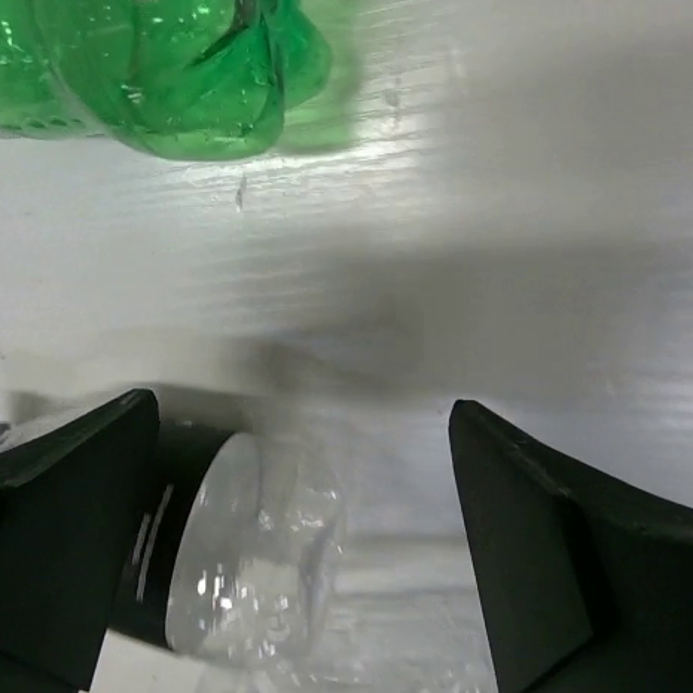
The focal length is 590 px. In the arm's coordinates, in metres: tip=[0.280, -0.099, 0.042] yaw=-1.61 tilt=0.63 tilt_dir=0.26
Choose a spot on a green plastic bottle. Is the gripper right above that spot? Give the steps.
Green plastic bottle: at (177, 69)
Going straight down, the gripper lands at: (326, 369)
Offset right in the picture: about -0.016 m
Offset up in the picture: about 0.076 m
Picture right, in the arm's axes = (cos(yaw), sin(yaw)) = (cos(-1.61), sin(-1.61)) = (-0.039, -0.999)
Picture up, in the arm's axes = (-sin(yaw), cos(yaw)) = (0.999, -0.039)
Move = offset right * picture right + offset up * picture up = -0.016 * (-0.039, -0.999) + 0.076 * (0.999, -0.039) = (0.077, 0.013) m
New position = tip + move = (0.280, -0.099) + (0.077, 0.013) = (0.357, -0.086) m
Distance to move = sqrt(0.077^2 + 0.013^2) = 0.078 m
Lined up (within 0.02 m)? 0.078 >= 0.02, so no
